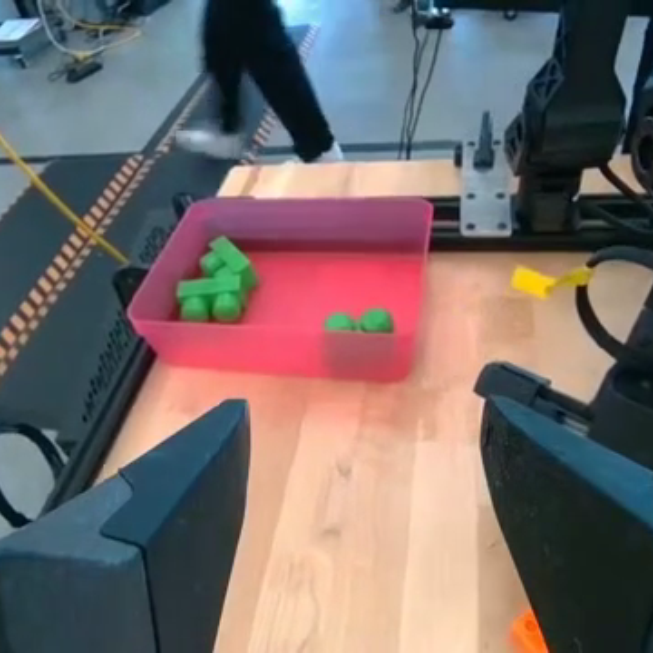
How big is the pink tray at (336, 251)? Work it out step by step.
Physical size ≈ 26.0 cm
Edges: (149, 274), (423, 291)
Apparent size = √((423 − 149)² + (291 − 274)²) = 275 px
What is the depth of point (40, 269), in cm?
217.2
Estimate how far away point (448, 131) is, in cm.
242.2
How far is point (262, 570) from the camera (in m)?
0.40
